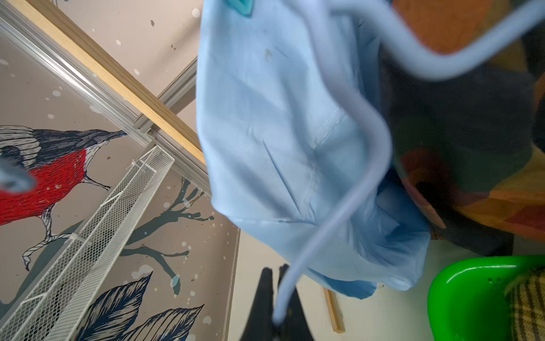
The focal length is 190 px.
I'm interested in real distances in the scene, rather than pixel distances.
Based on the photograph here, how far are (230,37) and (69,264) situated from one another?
43.9cm

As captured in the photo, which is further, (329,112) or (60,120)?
(60,120)

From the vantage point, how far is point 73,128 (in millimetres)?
433

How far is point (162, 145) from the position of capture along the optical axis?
578 millimetres

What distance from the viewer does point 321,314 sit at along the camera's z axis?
366 millimetres

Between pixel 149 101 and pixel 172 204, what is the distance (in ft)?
1.364

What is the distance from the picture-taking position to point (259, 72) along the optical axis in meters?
0.098

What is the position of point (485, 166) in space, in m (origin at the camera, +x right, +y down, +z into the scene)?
(0.126, 0.000, 0.113)

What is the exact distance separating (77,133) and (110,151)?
68 millimetres

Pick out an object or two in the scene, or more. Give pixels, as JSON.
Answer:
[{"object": "white wire hanger", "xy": [379, 141]}]

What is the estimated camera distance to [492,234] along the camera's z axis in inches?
8.52

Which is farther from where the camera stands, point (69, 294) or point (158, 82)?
point (158, 82)

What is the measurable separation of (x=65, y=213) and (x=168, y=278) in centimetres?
24.5

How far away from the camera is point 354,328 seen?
0.325m

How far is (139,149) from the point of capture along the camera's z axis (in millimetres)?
542

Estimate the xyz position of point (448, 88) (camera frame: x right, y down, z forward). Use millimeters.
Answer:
(72, -30, 78)

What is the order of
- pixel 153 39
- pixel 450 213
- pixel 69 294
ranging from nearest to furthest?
pixel 450 213, pixel 69 294, pixel 153 39

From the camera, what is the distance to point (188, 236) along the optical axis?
1.832 feet
